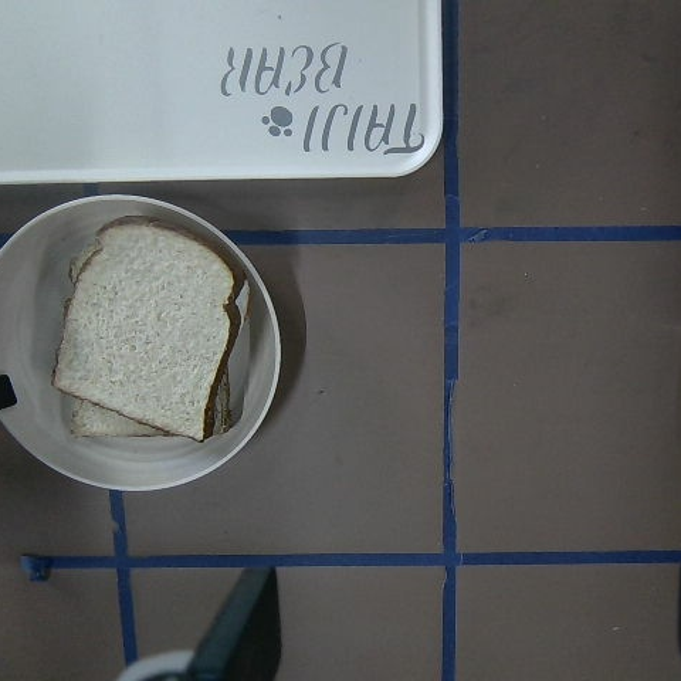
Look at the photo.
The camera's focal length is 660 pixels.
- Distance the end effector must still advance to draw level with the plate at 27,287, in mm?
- That'd be 295 mm.
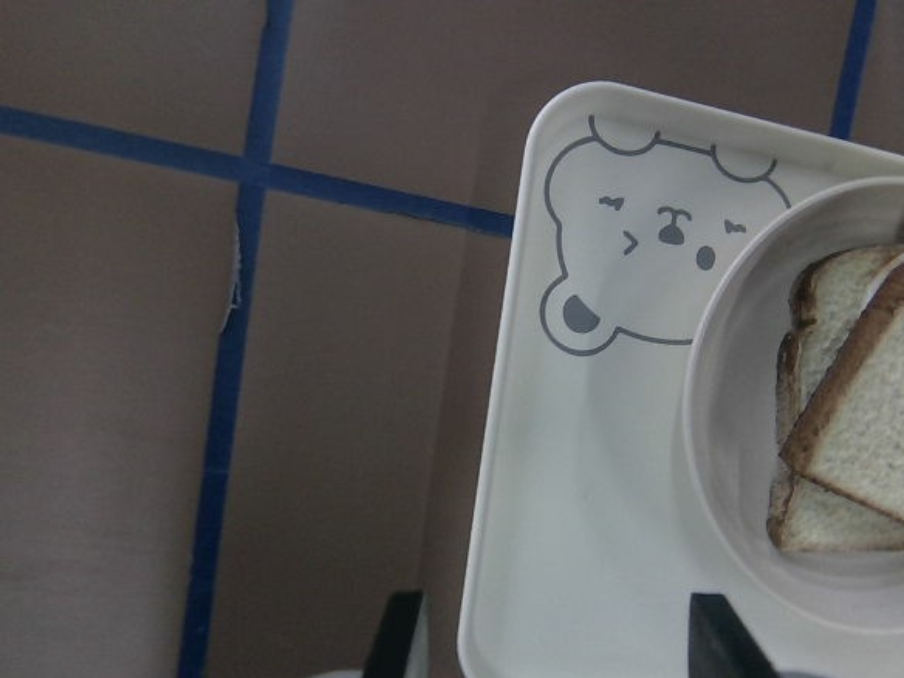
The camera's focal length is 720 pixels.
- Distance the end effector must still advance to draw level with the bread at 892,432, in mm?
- That'd be 121 mm.
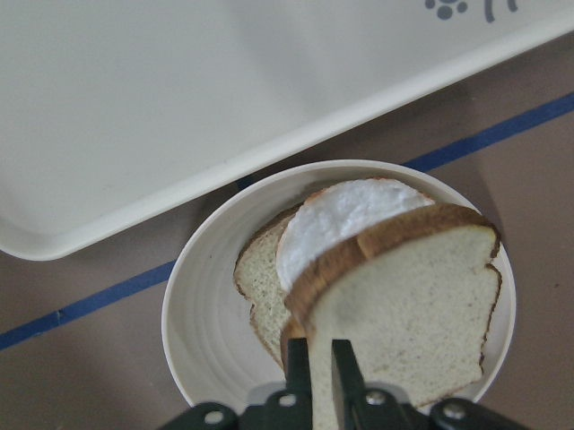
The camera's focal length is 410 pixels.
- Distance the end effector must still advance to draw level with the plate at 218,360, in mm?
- That'd be 93 mm.
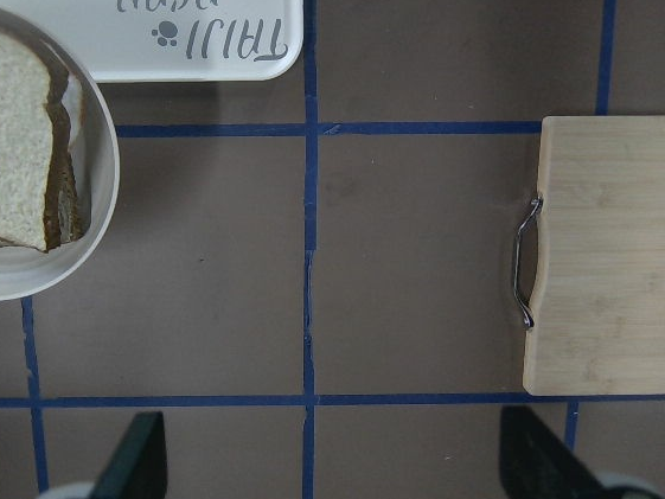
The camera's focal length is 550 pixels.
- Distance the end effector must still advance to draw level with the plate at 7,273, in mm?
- That'd be 215 mm.
